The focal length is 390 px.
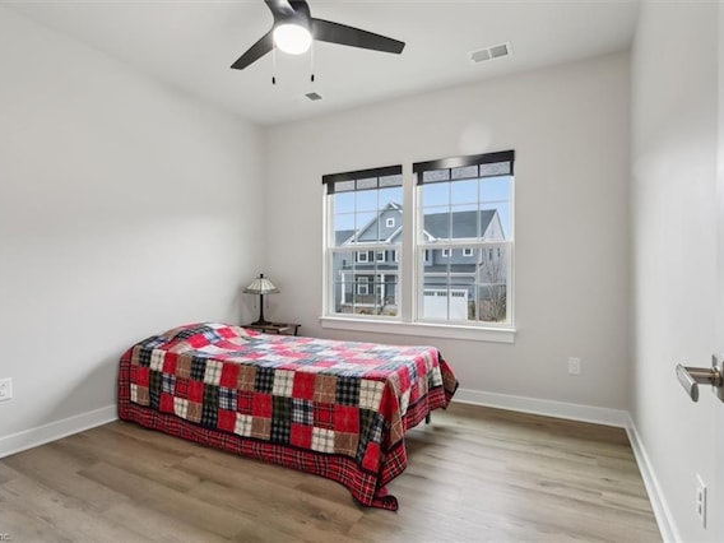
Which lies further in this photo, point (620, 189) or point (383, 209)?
point (383, 209)

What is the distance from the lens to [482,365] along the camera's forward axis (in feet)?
11.0

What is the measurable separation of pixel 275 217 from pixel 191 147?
112cm

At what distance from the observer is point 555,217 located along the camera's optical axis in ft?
10.2

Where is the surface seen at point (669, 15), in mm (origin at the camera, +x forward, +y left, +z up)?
(1684, -1346, 1117)

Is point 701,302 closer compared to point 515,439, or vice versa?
point 701,302

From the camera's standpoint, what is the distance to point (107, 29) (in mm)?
2755

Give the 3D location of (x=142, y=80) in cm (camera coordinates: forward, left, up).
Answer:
(330, 181, 157)

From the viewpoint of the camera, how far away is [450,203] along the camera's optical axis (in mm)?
3569

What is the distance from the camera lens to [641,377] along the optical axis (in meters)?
2.33

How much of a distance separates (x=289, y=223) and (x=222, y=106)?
1.33 meters

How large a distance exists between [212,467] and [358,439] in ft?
3.05

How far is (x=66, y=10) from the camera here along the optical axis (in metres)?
2.56

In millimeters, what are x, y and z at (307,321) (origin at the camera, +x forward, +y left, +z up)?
(4261, 578, -542)

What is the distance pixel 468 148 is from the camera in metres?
3.42

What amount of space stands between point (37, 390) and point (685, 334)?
12.0ft

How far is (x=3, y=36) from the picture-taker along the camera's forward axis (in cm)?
251

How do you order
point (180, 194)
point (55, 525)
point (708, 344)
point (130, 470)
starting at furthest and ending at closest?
point (180, 194) > point (130, 470) > point (55, 525) > point (708, 344)

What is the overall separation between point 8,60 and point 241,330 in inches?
94.6

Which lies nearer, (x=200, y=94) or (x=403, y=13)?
(x=403, y=13)

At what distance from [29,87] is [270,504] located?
300 cm

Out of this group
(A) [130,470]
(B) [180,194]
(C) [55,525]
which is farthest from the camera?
(B) [180,194]

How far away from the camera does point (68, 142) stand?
2847 millimetres
